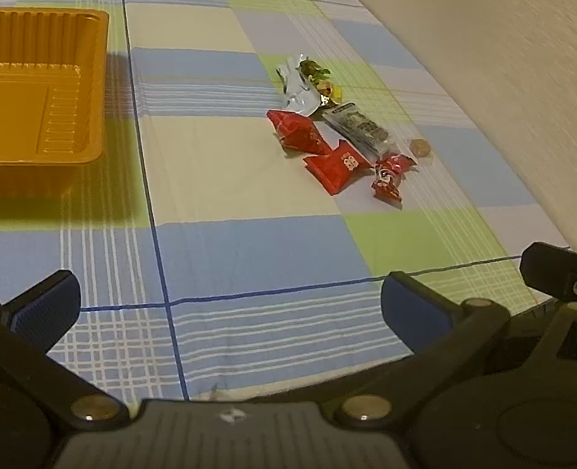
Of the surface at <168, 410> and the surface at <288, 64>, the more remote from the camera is the surface at <288, 64>.
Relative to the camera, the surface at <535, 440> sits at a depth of 5.5 centimeters.
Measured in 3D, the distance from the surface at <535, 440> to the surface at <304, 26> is 73.8 centimeters.
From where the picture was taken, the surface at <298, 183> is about 45.5 centimeters away.
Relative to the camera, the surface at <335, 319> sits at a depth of 36.6 centimeters.
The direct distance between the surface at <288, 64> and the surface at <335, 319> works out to 34.6 centimeters.
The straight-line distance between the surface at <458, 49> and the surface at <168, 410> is 71.0 centimeters.
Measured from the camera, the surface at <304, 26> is 69.7 centimeters away.
